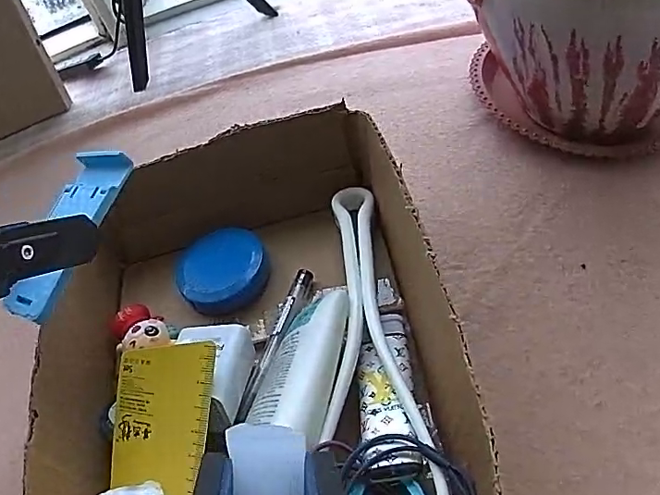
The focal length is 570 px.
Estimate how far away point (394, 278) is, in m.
0.274
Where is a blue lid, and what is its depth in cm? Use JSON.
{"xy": [226, 267], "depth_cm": 29.2}
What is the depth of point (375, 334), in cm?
23.2
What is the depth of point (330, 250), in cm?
29.7
